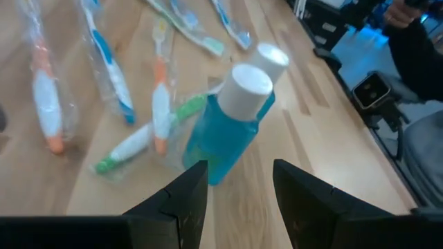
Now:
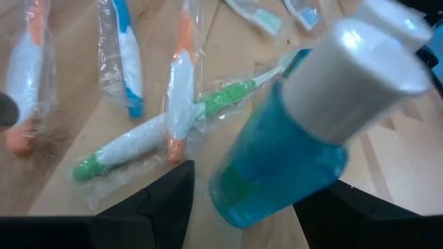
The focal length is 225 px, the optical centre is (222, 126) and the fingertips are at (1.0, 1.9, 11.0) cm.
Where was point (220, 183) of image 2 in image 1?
[189, 157]
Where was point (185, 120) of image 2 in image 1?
[166, 125]
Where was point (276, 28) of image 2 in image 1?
[221, 50]
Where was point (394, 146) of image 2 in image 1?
[311, 127]
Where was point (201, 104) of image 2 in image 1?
[174, 114]
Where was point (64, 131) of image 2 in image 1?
[81, 137]
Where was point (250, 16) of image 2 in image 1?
[201, 43]
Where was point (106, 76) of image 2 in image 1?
[106, 96]
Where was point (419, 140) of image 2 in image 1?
[327, 120]
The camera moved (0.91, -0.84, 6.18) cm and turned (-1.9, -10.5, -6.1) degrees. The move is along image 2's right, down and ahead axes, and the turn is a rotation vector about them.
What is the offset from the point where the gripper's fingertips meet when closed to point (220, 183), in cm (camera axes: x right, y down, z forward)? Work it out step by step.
Match in image 1: (189, 157)
Lens distortion: small
With the camera's turn undone = (189, 157) rotated by (1.9, 10.5, 6.1) degrees = (228, 148)
Shift in y = 148 - 183 = -35 px
Pixels from centre = 148 - 126 = 22 px
Depth = (focal length · move down - pixels from centre · move ahead) / shift = (225 · (-0.84) - 22 · 6.18) / (-35) = (-189 - 135.96) / (-35) = -324.96 / (-35) = 9.3 cm
Right of the camera = (x - centre x) · depth / focal length = (220 - 222) · 9.3 / 225 = -0.1 cm
Down from the camera = (y - centre y) · depth / focal length = (183 - 126) · 9.3 / 225 = 2.4 cm
From the fingertips = (right, down, depth) - fingertips = (-0.1, 2.4, 9.3) - (1.0, 1.9, 11.0) = (-1.1, 0.5, -1.7) cm
Between the fingers? yes
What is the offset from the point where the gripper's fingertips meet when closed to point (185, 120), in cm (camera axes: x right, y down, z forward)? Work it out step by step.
Match in image 1: (166, 125)
Lens distortion: small
With the camera's turn undone = (166, 125) rotated by (1.9, 10.5, 6.1) degrees = (209, 114)
Shift in x = 209 - 185 = 24 px
Pixels from centre = 209 - 222 = -13 px
Depth = (focal length · move right - pixels from centre · move ahead) / shift = (225 · 0.91 - (-13) · 6.18) / 24 = (204.75 - (-80.34)) / 24 = 285.09 / 24 = 11.9 cm
Right of the camera = (x - centre x) · depth / focal length = (185 - 222) · 11.9 / 225 = -2.0 cm
Down from the camera = (y - centre y) · depth / focal length = (120 - 126) · 11.9 / 225 = -0.3 cm
From the fingertips = (right, down, depth) - fingertips = (-2.0, -0.3, 11.9) - (1.0, 1.9, 11.0) = (-3.0, -2.2, 0.9) cm
Between the fingers? no
